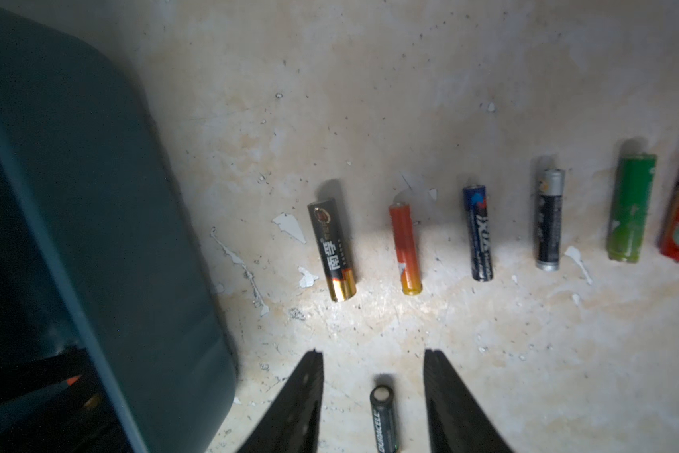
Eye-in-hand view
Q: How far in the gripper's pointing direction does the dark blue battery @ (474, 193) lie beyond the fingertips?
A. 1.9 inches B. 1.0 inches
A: A
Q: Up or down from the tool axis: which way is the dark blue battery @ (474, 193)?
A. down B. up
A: B
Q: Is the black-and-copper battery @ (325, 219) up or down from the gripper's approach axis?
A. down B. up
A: B
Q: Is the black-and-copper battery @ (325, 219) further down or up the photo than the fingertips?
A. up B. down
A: A
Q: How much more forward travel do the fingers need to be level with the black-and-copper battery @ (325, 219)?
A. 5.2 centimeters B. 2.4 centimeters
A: A
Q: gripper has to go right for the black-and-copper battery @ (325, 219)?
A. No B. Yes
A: A
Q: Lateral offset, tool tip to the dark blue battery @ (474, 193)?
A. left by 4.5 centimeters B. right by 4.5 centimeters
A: B
